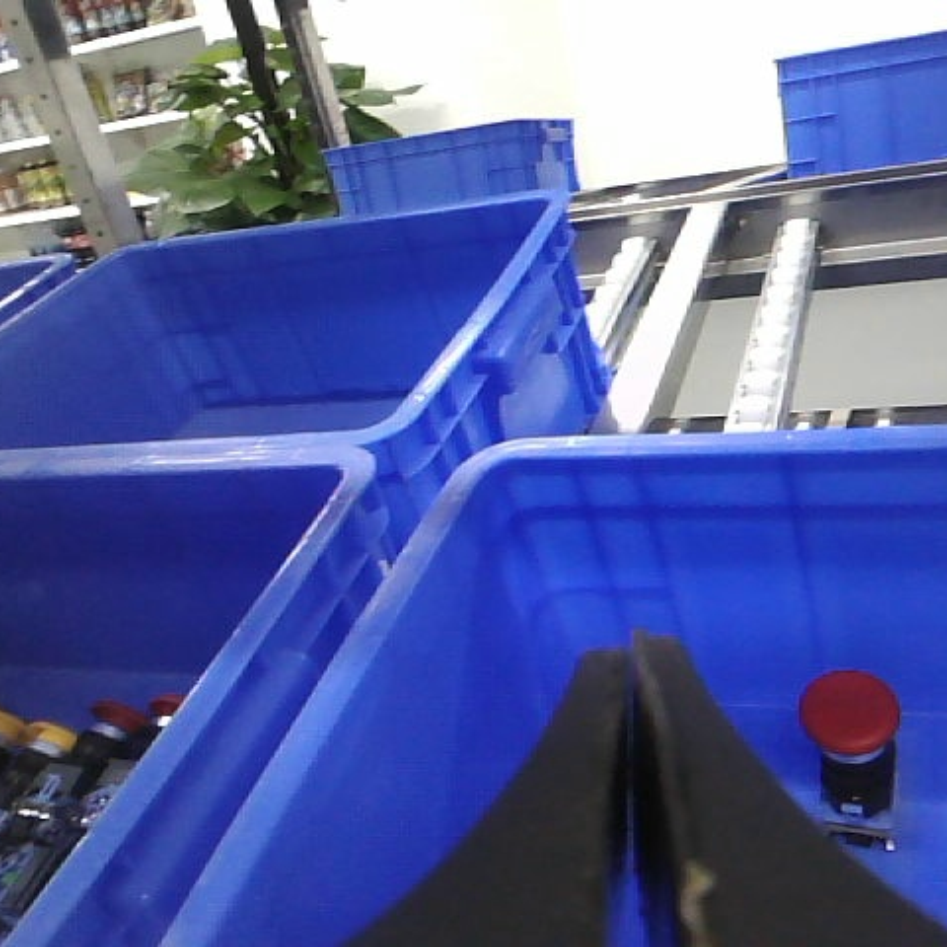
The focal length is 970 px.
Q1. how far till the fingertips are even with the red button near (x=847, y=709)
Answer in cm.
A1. roughly 23 cm

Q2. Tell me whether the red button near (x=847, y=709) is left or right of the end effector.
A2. right

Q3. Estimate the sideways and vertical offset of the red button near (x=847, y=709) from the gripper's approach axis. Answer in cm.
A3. 9 cm right and 16 cm down

